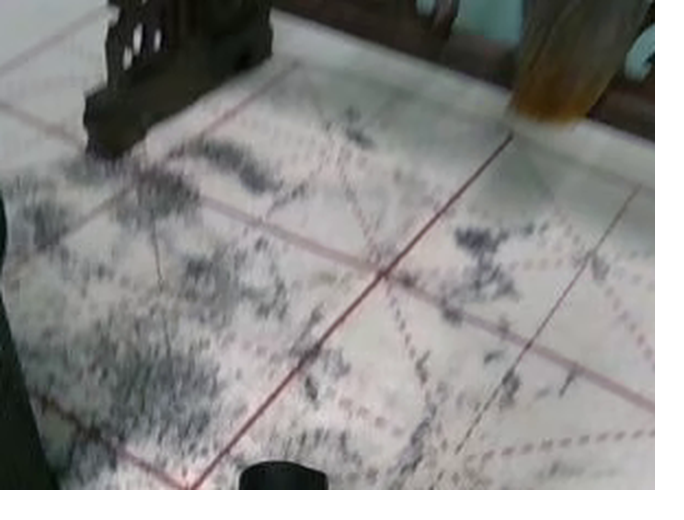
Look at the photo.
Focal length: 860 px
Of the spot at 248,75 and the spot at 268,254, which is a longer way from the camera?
The spot at 248,75.
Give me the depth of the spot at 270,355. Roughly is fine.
24 cm.
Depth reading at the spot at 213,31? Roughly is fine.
33 cm.
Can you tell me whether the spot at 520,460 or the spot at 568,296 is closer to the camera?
The spot at 520,460.
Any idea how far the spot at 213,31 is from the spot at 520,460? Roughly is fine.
19 cm.
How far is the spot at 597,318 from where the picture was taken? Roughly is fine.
26 cm.
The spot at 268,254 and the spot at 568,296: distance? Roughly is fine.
9 cm.
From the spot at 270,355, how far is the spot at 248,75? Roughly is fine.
14 cm.
